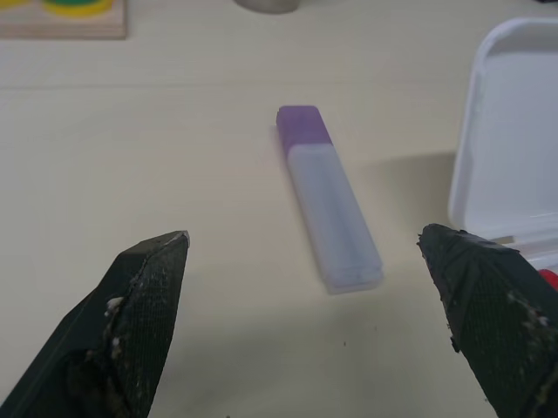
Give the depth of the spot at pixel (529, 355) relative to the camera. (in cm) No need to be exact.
6 cm
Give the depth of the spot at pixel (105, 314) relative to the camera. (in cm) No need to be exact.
6 cm
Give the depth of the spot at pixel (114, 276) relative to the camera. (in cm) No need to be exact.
7 cm
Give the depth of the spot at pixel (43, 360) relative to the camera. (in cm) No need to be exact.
6 cm
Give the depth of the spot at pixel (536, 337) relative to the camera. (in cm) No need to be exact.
6 cm
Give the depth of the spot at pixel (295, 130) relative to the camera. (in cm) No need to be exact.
19 cm
